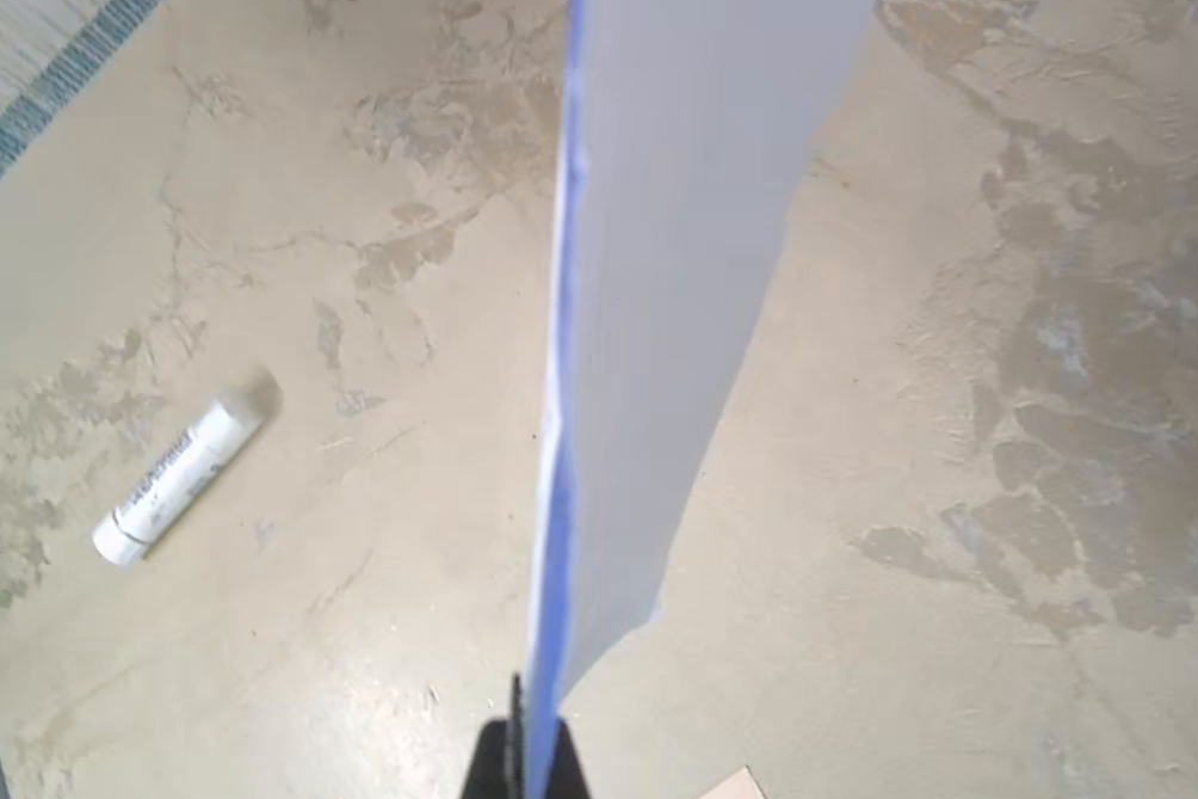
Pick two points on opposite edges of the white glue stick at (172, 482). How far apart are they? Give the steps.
True size ≈ 9.9 cm
Opposite edges: (104, 557), (247, 401)
Size in pixels = √((247 − 104)² + (557 − 401)²) = 212 px
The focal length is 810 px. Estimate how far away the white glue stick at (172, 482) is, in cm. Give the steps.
Depth = focal length × true size ÷ size in pixels = 810 × 9.9 ÷ 212 = 37.8 cm
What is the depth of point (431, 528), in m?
0.355
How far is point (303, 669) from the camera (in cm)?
35.5
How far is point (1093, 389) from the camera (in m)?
0.275
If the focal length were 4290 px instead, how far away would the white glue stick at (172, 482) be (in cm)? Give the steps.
Depth = focal length × true size ÷ size in pixels = 4290 × 9.9 ÷ 212 = 200.3 cm
